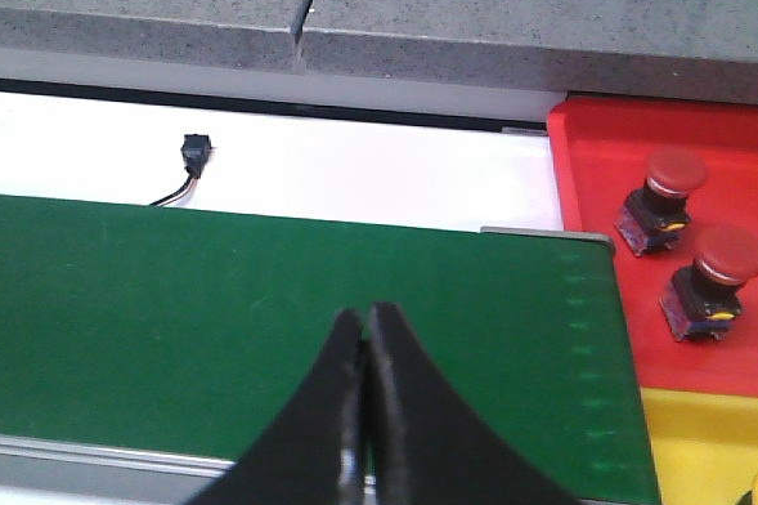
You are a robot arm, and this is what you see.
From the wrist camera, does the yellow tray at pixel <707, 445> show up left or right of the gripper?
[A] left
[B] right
B
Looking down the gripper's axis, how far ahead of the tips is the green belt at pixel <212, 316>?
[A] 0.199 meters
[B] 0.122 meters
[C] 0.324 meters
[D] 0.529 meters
A
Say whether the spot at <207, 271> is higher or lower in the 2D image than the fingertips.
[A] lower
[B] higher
B
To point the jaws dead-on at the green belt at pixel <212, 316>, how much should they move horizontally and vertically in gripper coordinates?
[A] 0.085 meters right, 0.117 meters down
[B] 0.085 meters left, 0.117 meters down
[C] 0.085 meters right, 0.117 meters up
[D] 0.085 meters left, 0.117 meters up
B
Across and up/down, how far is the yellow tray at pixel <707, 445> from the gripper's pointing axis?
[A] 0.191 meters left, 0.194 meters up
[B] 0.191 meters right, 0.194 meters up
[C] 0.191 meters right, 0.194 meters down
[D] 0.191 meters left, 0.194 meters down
C
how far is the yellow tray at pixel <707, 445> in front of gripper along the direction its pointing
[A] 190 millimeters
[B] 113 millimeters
A
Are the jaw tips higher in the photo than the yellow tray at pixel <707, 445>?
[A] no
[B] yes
B
